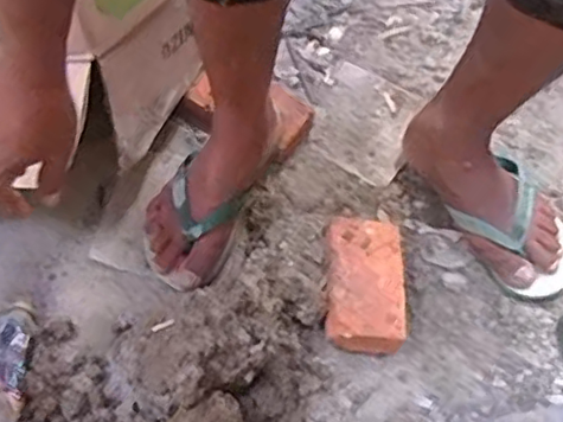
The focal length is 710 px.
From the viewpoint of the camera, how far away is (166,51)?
87.4 centimetres

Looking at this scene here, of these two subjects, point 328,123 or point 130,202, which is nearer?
point 130,202

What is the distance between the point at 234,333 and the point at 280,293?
0.392ft

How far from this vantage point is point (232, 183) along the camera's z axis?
81.3 cm

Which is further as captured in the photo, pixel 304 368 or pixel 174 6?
pixel 174 6

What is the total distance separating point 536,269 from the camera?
2.783 ft

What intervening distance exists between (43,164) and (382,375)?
433 mm

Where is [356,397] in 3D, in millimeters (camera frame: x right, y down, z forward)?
(78, 200, 766)

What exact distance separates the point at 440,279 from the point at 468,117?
0.188 metres

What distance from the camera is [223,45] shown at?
72.9cm

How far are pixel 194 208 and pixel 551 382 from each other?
422 mm

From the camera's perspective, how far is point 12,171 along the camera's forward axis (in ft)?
1.822

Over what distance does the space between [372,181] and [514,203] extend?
0.174 meters

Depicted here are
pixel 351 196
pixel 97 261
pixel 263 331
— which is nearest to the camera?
pixel 263 331

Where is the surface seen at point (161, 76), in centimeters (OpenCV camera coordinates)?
(-14.7, -16.3, 87.0)

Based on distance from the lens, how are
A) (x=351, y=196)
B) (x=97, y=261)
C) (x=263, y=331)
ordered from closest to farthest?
1. (x=263, y=331)
2. (x=97, y=261)
3. (x=351, y=196)

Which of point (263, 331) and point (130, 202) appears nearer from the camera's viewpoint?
point (263, 331)

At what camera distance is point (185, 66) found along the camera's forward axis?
917 millimetres

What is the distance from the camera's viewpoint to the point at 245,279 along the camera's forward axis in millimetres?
740

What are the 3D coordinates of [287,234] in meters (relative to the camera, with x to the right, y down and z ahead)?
(0.005, 0.029, 0.874)

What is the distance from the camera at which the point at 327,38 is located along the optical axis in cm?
109.6

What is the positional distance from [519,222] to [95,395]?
0.514 m

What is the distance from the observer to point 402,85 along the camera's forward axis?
1.037 metres
